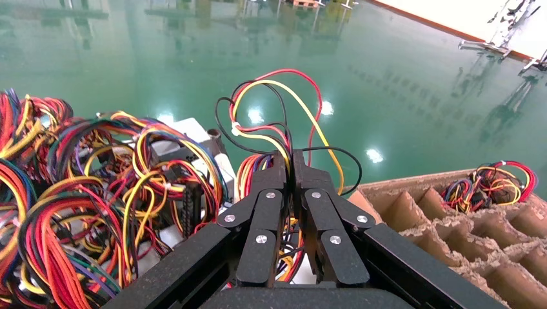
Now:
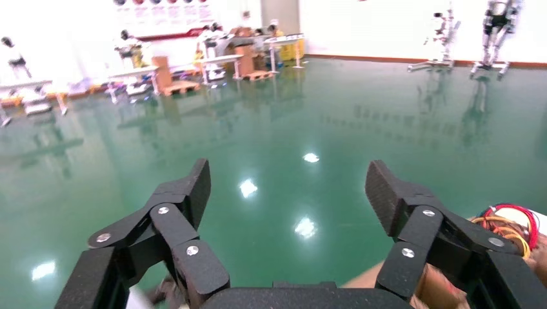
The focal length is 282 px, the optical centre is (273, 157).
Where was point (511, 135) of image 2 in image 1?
[526, 144]
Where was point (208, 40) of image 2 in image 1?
out of view
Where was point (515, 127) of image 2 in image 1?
[533, 138]
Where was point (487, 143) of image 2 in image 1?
[500, 143]
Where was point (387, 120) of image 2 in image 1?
[416, 91]
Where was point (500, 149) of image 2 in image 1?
[509, 152]
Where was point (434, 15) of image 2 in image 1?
out of view
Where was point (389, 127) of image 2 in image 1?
[415, 98]
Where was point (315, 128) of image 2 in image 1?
[343, 74]
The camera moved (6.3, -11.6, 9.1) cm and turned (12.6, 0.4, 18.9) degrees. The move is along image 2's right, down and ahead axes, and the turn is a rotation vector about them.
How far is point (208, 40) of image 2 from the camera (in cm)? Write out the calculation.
Same point in image 1: out of view, so can't triangulate
Depth by eye ≈ 710.3 cm
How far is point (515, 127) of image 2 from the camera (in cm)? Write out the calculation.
Same point in image 1: (533, 138)
Lens distortion: small
With the camera's turn undone = (533, 138) rotated by (-12.6, -0.4, -18.9) degrees = (514, 118)
Parallax in y = 118 - 127 = -9 px, too small to triangulate
Depth by eye ≈ 298.0 cm
